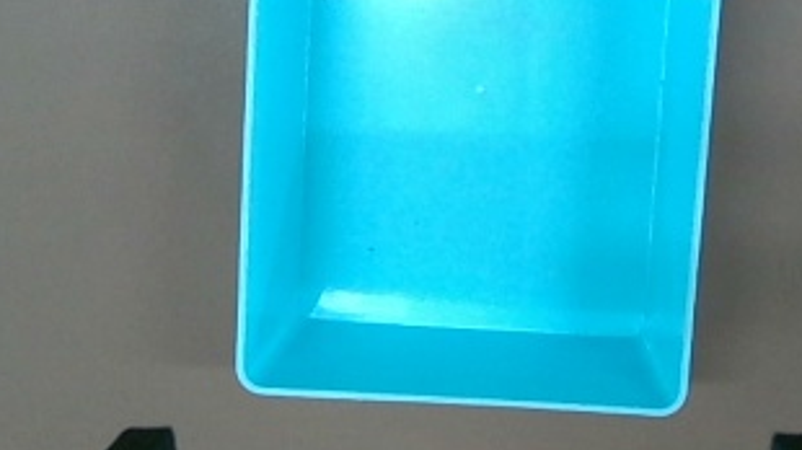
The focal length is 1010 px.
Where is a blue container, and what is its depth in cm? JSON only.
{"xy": [477, 102], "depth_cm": 62.3}
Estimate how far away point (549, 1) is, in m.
0.617
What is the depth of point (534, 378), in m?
0.572
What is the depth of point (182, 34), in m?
0.613
